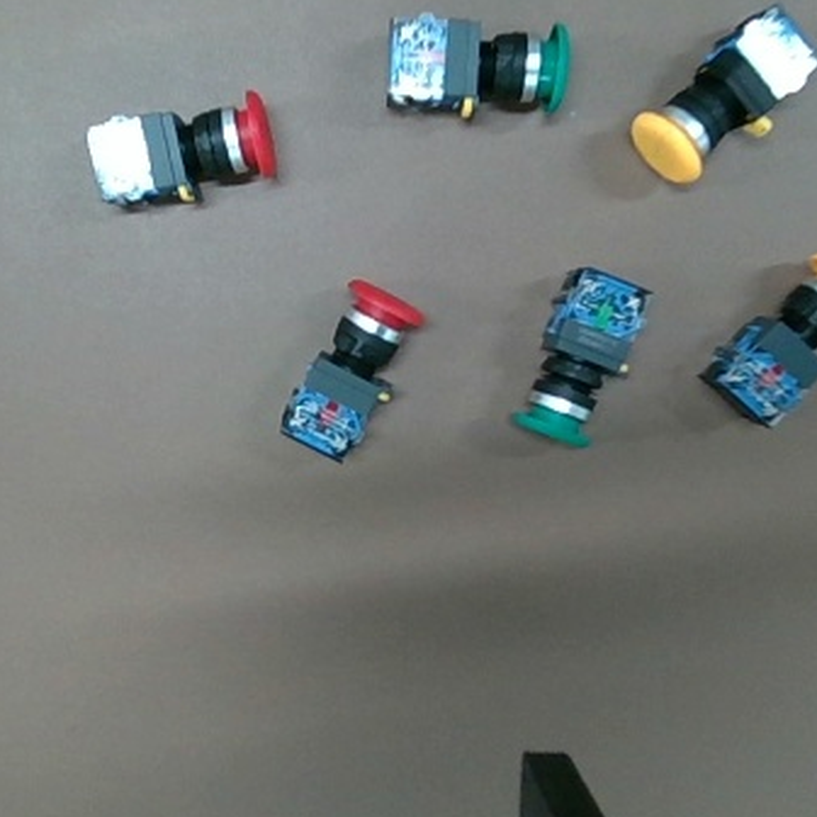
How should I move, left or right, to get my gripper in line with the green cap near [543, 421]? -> right
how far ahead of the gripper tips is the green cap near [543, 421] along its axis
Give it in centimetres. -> 26.9
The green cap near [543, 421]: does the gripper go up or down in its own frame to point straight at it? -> up
